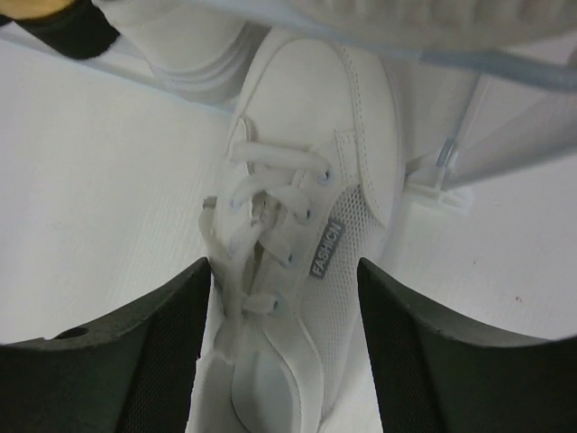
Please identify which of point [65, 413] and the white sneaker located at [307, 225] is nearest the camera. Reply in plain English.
Going with point [65, 413].
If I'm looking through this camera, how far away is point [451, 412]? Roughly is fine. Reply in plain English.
Somewhere near 7 cm.
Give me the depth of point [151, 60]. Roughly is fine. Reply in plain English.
Somewhere near 19 cm.
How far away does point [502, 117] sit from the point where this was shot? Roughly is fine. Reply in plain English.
Looks like 19 cm.
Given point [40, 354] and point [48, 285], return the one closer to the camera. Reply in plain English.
Pretty sure it's point [40, 354].
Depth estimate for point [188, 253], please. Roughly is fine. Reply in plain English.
Point [188, 253] sits about 24 cm away.
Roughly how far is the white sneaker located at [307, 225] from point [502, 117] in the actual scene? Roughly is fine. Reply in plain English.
Looks like 13 cm.
